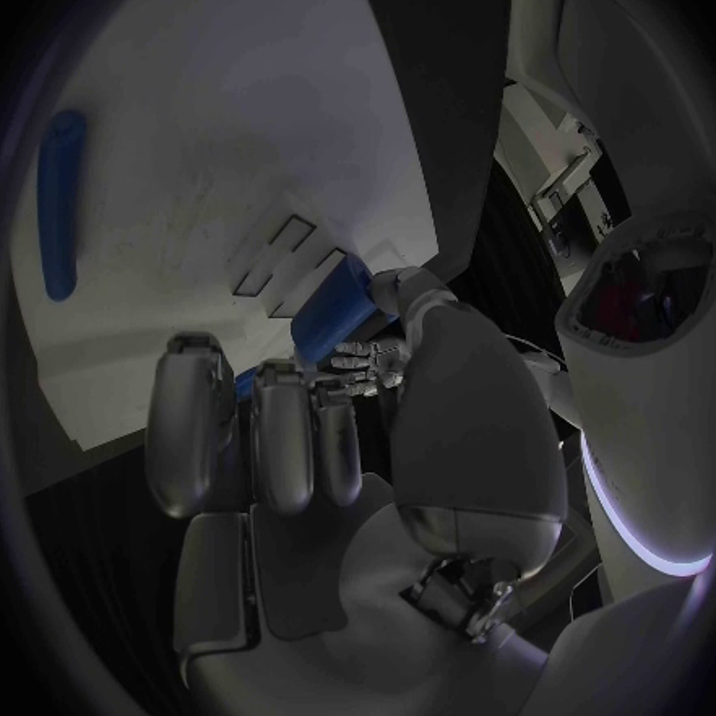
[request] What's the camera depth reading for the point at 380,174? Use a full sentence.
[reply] Looking through the camera, the point at 380,174 is about 11.9 cm away.
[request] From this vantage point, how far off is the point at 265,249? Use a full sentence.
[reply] Measured from the camera, the point at 265,249 is 10.4 cm away.
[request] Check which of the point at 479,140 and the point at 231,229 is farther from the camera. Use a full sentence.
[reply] Between the point at 479,140 and the point at 231,229, the more distant from the lens is the point at 479,140.
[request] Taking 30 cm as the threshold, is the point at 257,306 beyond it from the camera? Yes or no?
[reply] no
